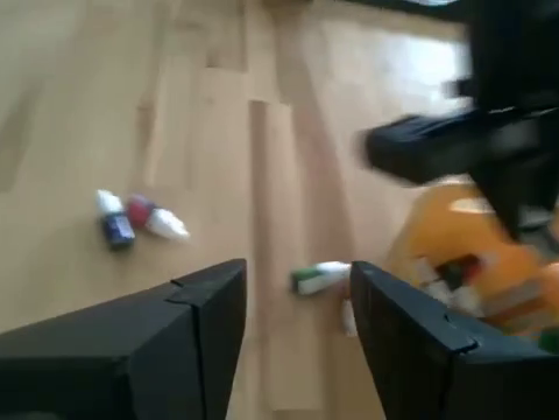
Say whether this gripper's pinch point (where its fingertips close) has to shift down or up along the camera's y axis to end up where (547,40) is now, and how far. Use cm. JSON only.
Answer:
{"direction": "up", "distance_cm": 9.4}

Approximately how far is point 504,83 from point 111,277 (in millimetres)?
258

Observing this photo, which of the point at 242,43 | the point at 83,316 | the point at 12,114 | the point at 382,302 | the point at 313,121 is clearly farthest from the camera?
the point at 242,43

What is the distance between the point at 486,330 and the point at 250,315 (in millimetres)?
214

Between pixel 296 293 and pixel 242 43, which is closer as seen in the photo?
pixel 296 293

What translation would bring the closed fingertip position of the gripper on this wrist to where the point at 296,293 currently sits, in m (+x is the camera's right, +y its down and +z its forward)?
(0.006, 0.043, 0.174)

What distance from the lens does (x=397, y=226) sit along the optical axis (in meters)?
0.34

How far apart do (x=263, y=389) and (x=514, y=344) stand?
0.21 meters

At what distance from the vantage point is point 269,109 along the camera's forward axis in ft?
1.24

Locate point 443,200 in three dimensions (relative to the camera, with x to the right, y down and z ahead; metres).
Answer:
(0.118, -0.007, 0.277)

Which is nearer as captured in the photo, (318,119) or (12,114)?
(12,114)

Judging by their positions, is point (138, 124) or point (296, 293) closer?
point (296, 293)

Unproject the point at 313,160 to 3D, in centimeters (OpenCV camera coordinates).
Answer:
(3.2, -4.6, 35.7)

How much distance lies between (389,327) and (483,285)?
27.9 cm

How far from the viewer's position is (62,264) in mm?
251

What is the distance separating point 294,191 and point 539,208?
0.583 ft

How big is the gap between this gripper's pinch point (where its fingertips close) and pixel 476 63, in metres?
0.15

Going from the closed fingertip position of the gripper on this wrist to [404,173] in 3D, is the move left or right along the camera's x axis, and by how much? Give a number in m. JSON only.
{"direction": "right", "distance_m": 0.049}

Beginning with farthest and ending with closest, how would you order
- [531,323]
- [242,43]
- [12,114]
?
[242,43] > [12,114] > [531,323]

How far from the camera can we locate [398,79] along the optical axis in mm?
457

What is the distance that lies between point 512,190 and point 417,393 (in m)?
0.18

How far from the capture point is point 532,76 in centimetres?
17.9

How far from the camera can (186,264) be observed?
27.4 cm

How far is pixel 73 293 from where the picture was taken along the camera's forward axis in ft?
0.80

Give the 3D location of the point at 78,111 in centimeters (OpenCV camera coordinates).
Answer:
(-17.3, -8.5, 31.9)

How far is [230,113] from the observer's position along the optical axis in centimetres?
36.2

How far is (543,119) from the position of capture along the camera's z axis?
19.0 centimetres
